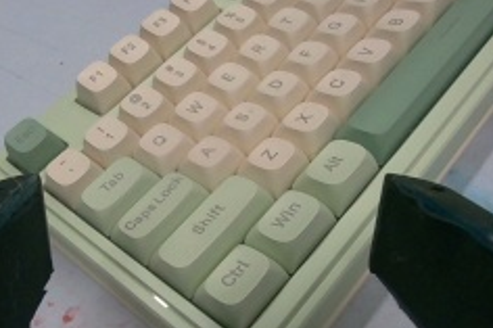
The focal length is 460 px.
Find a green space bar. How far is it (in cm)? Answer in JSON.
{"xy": [397, 103], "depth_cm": 14.5}
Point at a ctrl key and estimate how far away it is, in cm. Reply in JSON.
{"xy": [235, 293], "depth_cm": 12.1}
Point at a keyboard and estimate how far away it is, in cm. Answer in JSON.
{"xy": [280, 90], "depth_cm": 16.0}
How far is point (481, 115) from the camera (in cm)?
15.6
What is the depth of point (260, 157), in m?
0.145
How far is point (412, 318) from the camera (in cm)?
9.2
